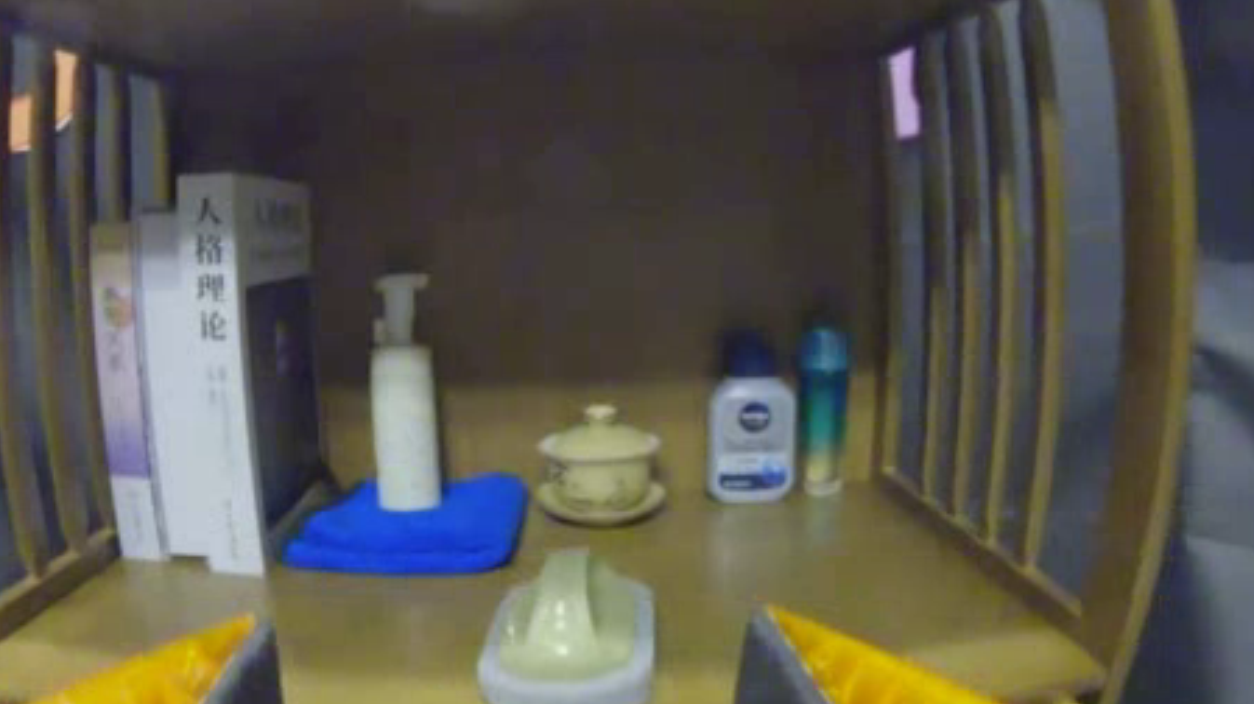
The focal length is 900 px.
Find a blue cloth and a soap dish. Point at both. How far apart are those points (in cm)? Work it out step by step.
Blue cloth: at (356, 534), depth ≈ 51.7 cm
Soap dish: at (568, 702), depth ≈ 32.4 cm
Offset in the image plane ≈ 12.1 cm
Depth offset = 51.7 − 32.4 = 19.3 cm
Distance = √(offset in the image plane² + depth offset²) = √(12.1² + 19.3²) = 22.8 cm
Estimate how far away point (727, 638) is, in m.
0.400
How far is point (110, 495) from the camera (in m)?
0.513
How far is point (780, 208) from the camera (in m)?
0.642
